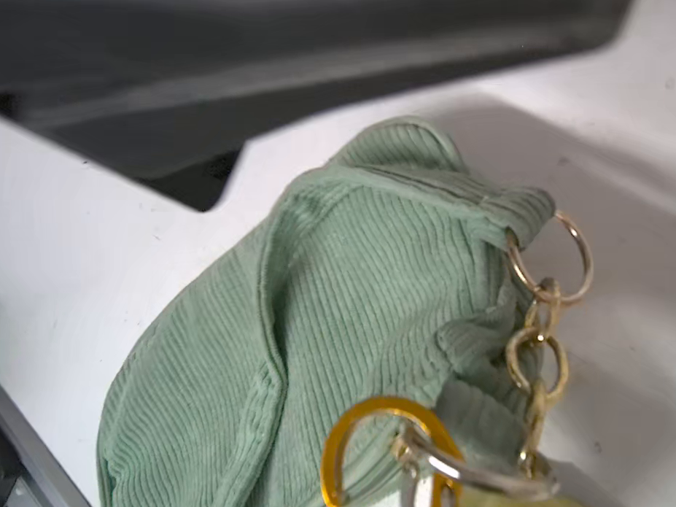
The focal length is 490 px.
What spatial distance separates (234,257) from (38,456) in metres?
0.212

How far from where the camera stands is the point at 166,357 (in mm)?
288

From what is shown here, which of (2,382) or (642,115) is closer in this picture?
(642,115)

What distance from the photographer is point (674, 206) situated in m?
0.170

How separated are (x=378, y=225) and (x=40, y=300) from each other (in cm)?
27.1

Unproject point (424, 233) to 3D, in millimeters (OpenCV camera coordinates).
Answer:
(39, -8, 212)

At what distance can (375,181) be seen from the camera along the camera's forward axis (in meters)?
0.217

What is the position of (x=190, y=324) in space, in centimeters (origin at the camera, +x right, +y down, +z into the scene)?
(-7.5, 3.6, 28.2)

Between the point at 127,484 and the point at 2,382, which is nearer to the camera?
the point at 127,484

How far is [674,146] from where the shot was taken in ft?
0.565

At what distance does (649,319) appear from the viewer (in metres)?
0.171

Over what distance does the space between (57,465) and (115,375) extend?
9.8 centimetres

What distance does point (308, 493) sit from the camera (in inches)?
9.08

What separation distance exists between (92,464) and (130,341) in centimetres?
7.5

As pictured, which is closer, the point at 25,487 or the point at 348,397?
the point at 348,397

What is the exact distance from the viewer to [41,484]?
359 millimetres

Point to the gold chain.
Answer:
(539, 356)

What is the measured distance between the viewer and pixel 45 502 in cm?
35.6
